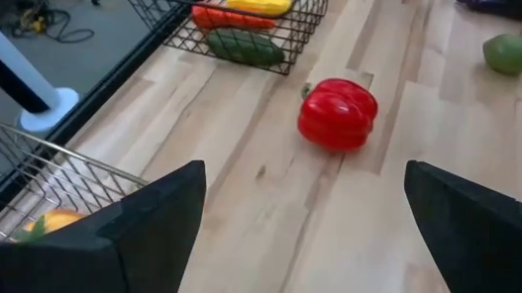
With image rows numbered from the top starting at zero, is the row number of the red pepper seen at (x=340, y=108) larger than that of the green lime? yes
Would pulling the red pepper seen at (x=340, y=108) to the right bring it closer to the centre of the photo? no
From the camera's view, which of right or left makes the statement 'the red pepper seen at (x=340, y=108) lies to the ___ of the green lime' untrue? right
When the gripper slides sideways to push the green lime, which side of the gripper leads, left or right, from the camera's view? right
